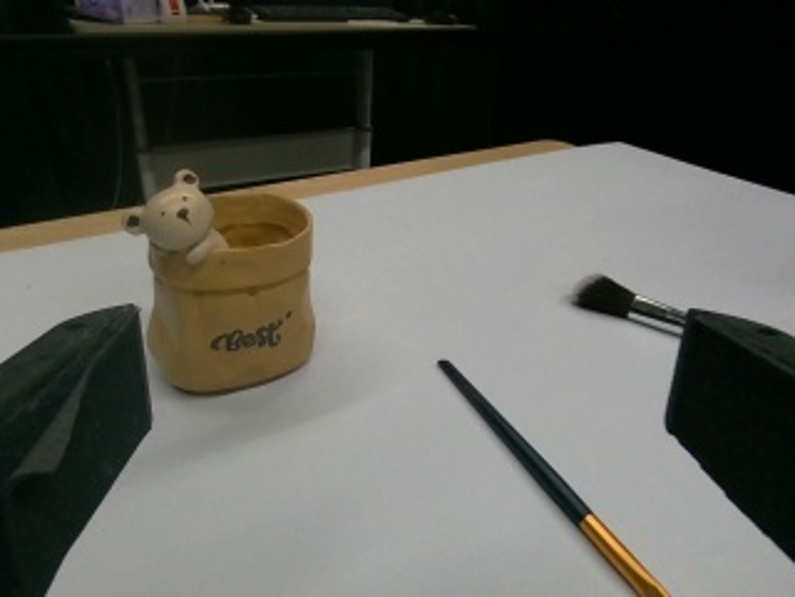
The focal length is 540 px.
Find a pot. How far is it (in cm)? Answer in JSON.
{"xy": [232, 292], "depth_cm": 23.6}
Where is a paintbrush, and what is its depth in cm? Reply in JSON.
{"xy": [550, 478], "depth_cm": 22.3}
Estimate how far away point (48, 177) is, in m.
1.52
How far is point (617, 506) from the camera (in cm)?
21.7
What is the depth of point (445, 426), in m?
0.25
